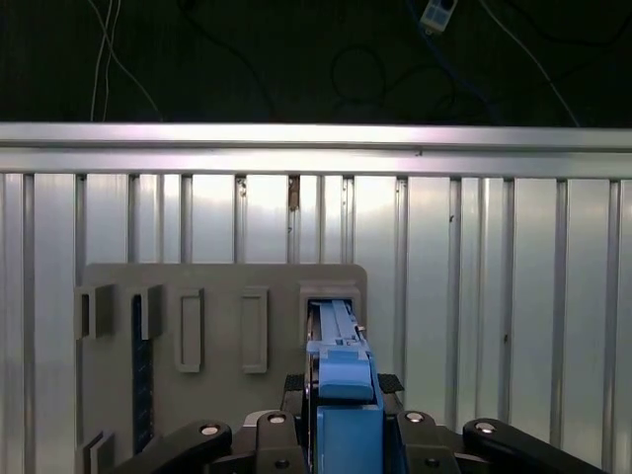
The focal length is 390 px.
farther item, the blue rail @ <341, 371> vs the point at <357, 24>: The point at <357, 24>
the point at <517, 30>/the point at <527, 426> farther from lens: The point at <517, 30>
closest between the point at <234, 39> and the point at <513, 269>: The point at <513, 269>
the point at <112, 182> depth: 291 mm
lens-to-point at <202, 374> distance: 284 mm
